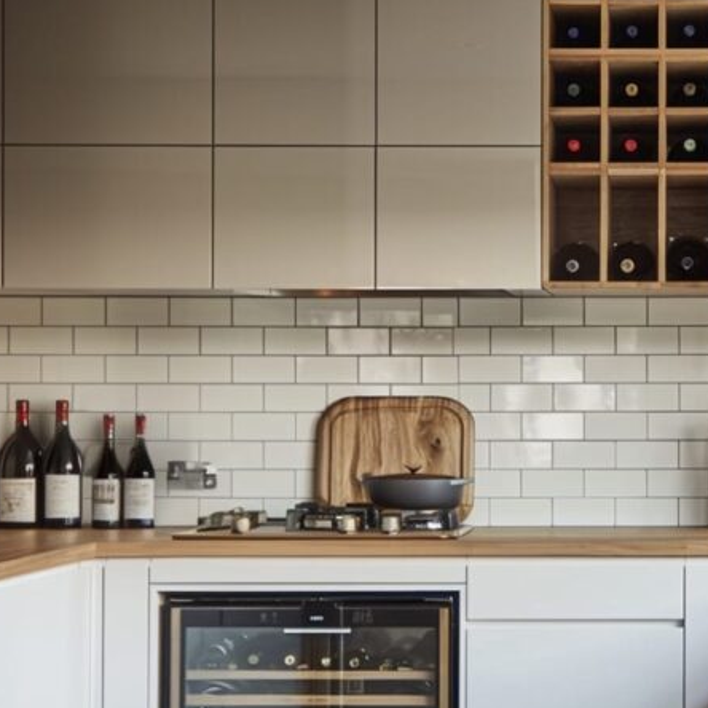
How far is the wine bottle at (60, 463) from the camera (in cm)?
440.2
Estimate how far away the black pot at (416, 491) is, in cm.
418.4
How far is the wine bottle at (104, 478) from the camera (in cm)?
441.4
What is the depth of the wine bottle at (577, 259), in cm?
426.6
